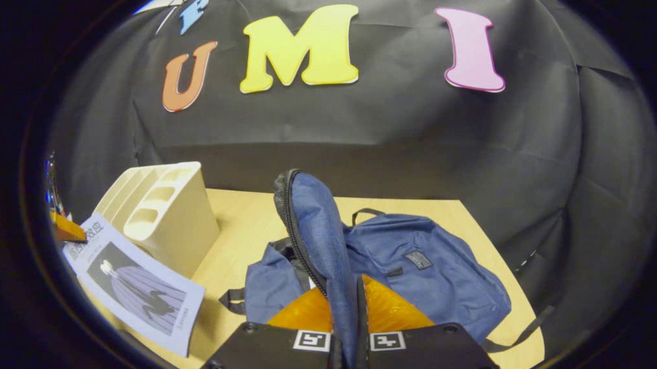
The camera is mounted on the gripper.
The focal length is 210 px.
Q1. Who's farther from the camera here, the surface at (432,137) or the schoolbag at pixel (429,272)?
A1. The surface at (432,137) sits farther back.

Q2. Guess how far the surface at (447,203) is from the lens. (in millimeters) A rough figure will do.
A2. Looks like 548 millimeters.

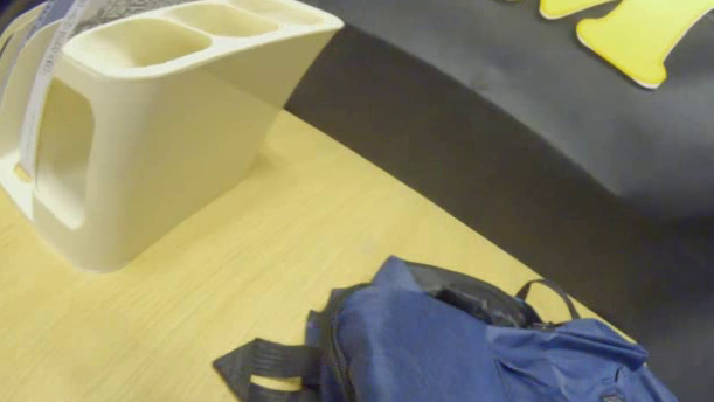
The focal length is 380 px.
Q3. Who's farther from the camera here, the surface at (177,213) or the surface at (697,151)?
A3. The surface at (697,151) sits farther back.

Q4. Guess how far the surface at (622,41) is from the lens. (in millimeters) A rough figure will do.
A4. Looks like 418 millimeters.

